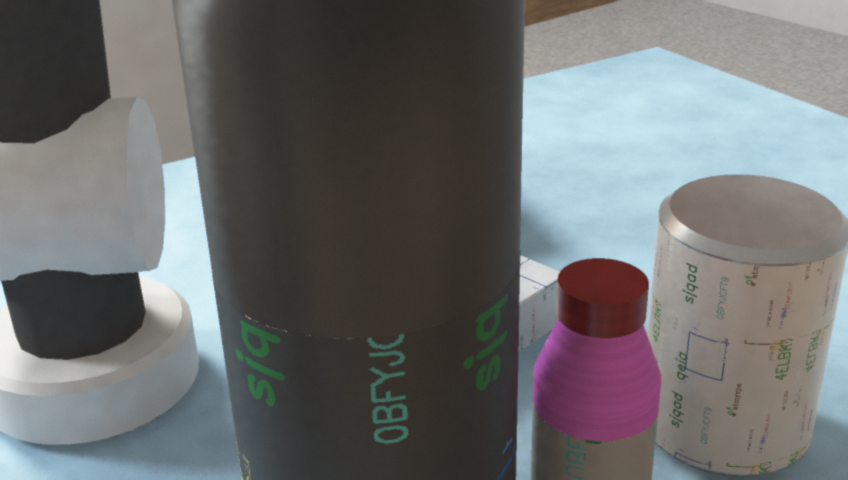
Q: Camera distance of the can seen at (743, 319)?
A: The depth is 39.2 centimetres.
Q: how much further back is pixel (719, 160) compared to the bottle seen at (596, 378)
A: That's about 37.7 centimetres.
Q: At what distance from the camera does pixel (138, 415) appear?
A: The depth is 46.5 centimetres.
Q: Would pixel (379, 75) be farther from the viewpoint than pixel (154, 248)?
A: No.
